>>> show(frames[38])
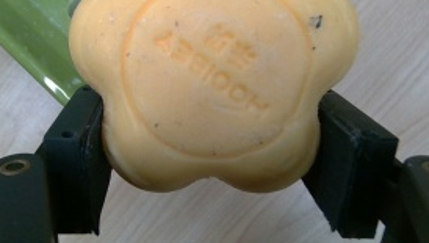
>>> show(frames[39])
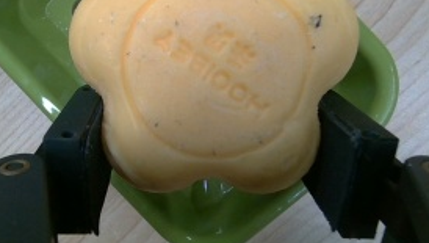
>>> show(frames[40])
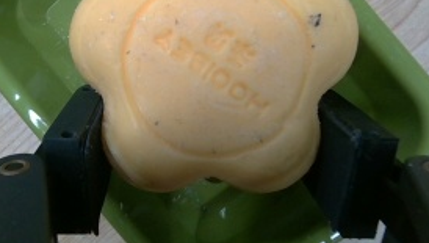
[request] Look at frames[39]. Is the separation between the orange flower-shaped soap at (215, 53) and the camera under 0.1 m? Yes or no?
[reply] Yes.
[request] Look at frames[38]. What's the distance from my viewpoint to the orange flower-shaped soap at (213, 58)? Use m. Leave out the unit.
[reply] 0.062
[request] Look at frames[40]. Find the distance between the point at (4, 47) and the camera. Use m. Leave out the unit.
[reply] 0.091
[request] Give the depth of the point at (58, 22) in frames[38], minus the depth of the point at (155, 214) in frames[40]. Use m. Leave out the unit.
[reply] 0.038
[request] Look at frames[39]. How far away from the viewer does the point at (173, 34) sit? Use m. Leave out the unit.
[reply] 0.060
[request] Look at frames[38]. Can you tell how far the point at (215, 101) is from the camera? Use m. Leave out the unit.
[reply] 0.065
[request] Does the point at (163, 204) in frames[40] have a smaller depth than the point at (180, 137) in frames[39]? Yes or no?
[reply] No.
